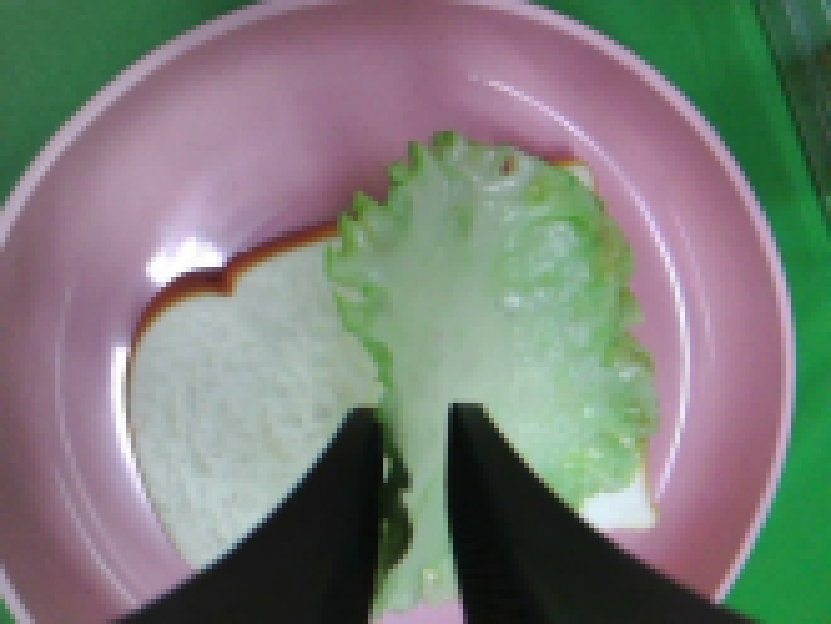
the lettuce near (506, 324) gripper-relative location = 22mm right, 12mm up and 31mm forward
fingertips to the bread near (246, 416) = 56mm
